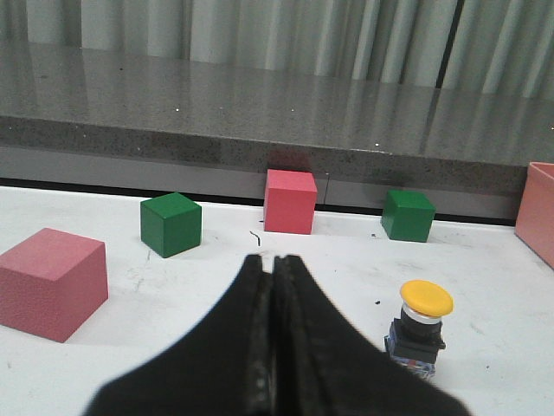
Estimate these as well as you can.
Query: Which way, rightward or leftward in the camera's view, must the red cube @ 291,191 be slid to knock into the green cube @ 170,217?
Result: leftward
Query: If the red cube @ 291,191 were shoved sideways into the green cube @ 170,217, which side of the red cube @ 291,191 would take the hit, right or left, as the camera sees it?
Result: left
